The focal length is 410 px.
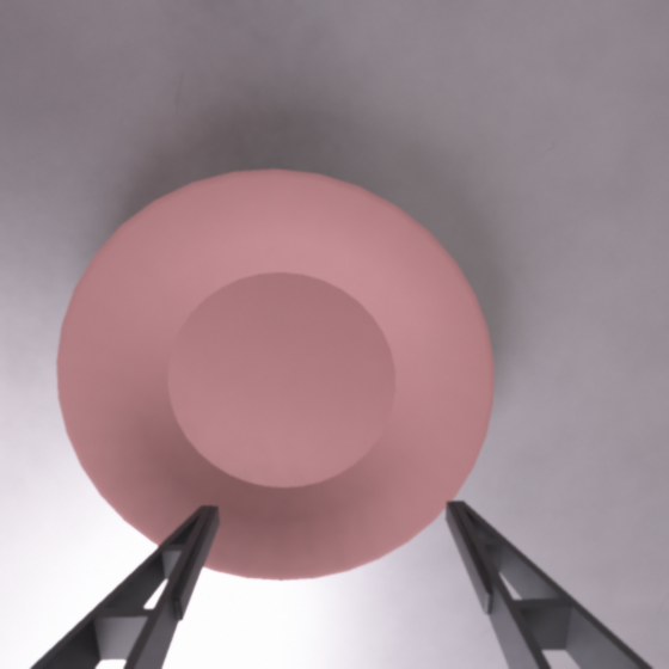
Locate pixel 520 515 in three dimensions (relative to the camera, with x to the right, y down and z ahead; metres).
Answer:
(0.106, 0.103, 0.236)

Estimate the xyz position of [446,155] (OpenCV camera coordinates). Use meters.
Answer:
(0.052, -0.083, 0.191)

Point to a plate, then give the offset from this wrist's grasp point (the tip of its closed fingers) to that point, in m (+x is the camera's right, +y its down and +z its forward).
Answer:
[276,373], offset (-0.029, -0.028, 0.097)

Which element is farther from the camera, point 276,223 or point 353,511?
point 353,511

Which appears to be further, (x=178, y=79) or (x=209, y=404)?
(x=209, y=404)

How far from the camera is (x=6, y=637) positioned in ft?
0.81

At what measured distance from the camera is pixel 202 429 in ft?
0.70

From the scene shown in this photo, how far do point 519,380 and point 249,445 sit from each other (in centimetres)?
14.6

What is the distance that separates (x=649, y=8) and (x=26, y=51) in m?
0.27

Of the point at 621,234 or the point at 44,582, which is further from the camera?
the point at 44,582

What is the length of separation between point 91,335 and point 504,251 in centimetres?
19.8

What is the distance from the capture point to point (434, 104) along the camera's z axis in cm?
18.6

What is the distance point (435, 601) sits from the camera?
0.25 meters

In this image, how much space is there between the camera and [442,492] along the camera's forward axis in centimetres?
20.8

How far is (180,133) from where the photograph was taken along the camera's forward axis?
18.6cm

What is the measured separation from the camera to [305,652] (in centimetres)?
25.4

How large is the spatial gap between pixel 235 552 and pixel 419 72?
9.79 inches

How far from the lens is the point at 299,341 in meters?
0.20
